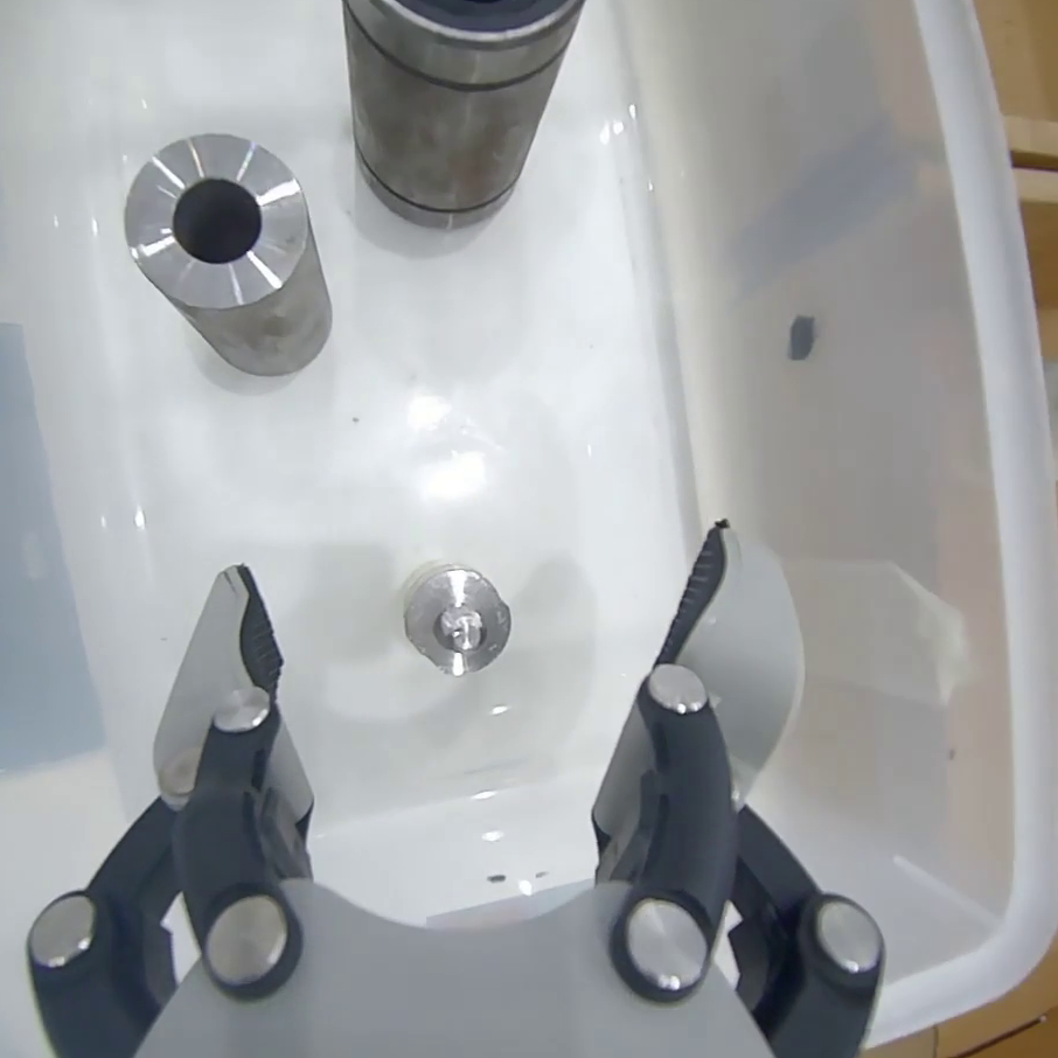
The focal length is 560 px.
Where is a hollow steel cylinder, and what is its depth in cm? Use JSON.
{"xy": [229, 268], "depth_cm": 11.5}
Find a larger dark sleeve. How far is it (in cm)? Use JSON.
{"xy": [454, 79], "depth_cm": 11.0}
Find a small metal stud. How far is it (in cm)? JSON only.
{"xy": [460, 628], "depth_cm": 12.4}
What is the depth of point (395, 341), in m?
0.17
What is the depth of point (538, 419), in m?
0.18
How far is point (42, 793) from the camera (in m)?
0.16
